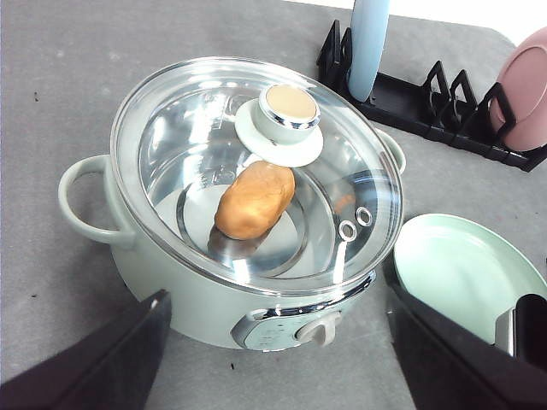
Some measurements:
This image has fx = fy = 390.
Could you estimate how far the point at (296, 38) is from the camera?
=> 71.8 cm
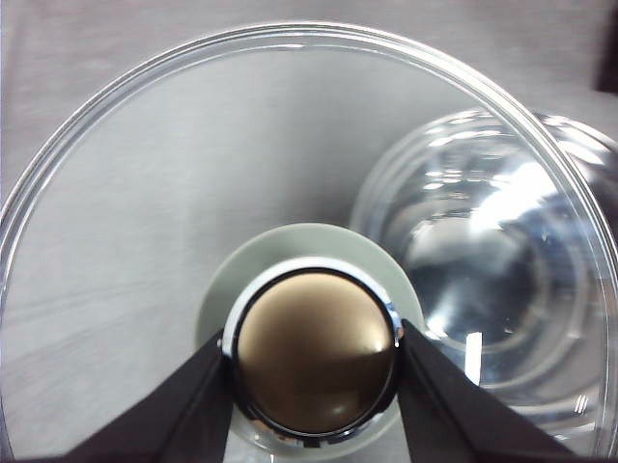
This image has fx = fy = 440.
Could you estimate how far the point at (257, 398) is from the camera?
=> 10.3 cm
